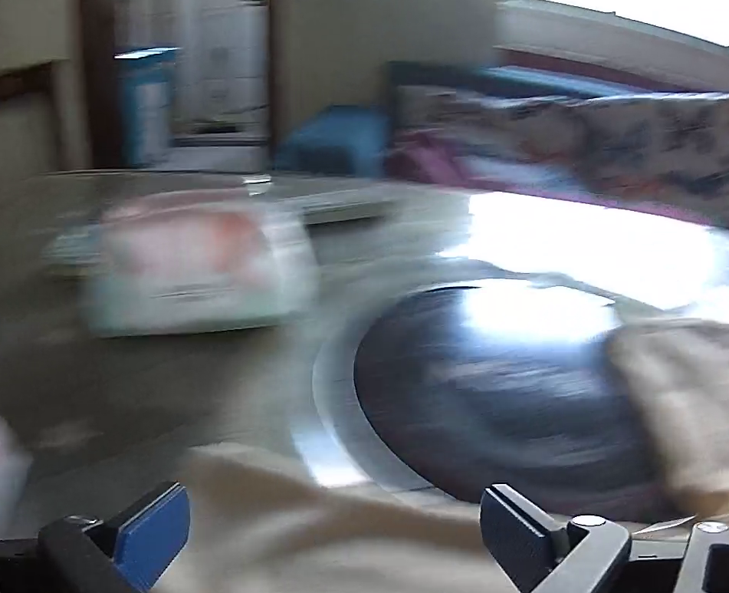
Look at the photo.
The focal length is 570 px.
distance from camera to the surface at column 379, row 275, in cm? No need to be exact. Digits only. 41
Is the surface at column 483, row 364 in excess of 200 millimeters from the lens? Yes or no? yes
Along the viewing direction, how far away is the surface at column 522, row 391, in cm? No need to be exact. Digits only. 30
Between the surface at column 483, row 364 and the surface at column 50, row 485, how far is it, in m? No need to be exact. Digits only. 0.24
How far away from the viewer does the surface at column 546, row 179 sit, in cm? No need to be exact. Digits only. 164
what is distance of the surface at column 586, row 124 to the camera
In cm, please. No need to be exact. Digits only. 170
